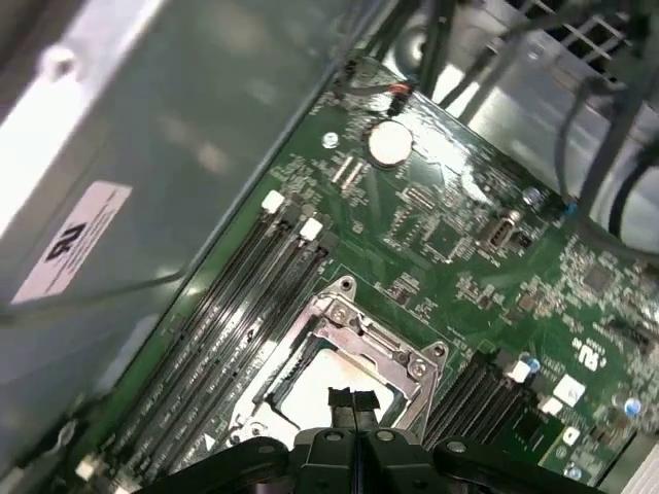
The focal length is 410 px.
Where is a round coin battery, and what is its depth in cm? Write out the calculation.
Location: (388, 144)
Edges: (390, 120), (390, 166)
Apparent span = 166 - 120 = 46 px
True span: about 2.1 cm
Depth = focal length * true span / apparent span = 410 * 2.1 / 46 = 18.7 cm
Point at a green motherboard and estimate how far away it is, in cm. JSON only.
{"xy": [462, 268], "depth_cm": 20.2}
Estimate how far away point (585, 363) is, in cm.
20.5
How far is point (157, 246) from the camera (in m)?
0.136
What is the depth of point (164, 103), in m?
0.086
